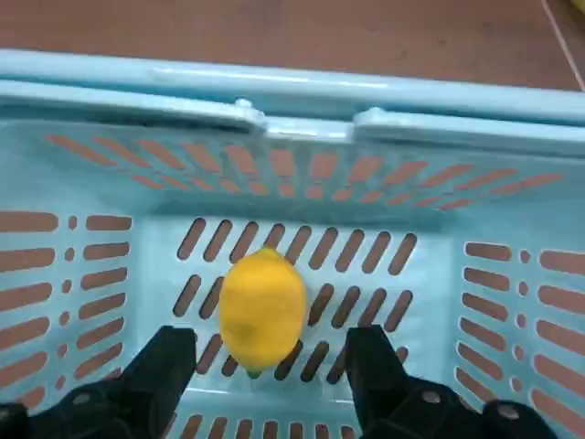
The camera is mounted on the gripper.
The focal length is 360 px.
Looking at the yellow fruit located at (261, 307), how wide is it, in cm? 7.1 centimeters
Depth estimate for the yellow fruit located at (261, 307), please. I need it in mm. 234 millimeters
